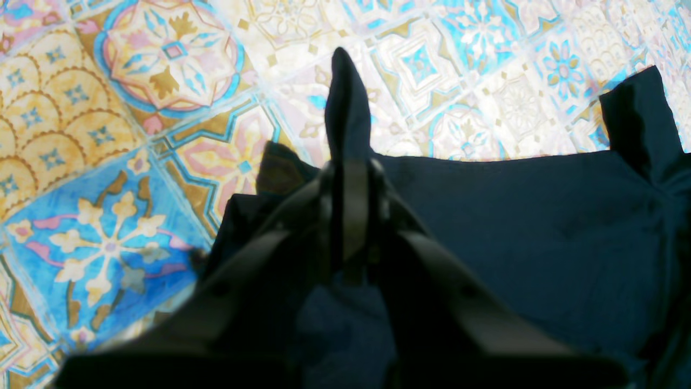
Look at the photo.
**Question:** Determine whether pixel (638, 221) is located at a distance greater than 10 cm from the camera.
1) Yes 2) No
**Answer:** 1

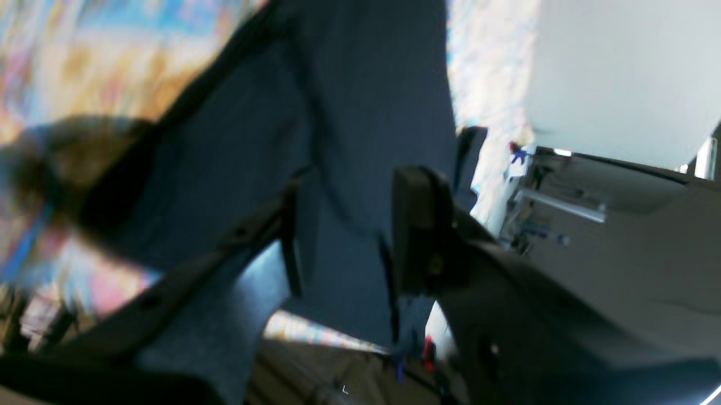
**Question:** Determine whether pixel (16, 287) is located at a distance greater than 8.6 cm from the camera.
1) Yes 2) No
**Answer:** 1

